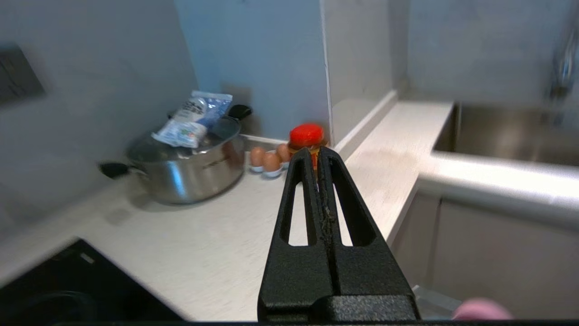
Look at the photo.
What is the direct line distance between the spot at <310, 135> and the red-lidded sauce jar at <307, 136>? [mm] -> 6 millimetres
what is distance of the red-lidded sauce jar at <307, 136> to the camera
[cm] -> 59.0 centimetres
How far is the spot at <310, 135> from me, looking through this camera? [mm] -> 589 millimetres
